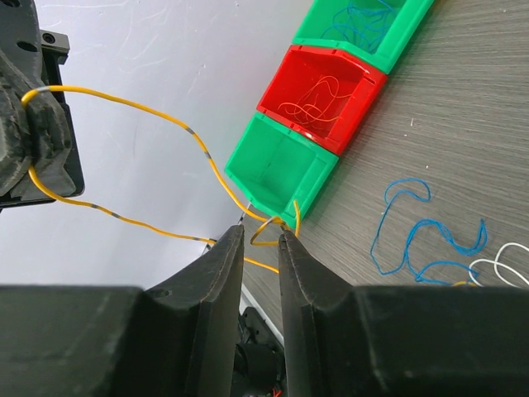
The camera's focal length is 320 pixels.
To pick up the red plastic bin at 320,94, how wide is it across? Use mm. 119 millimetres
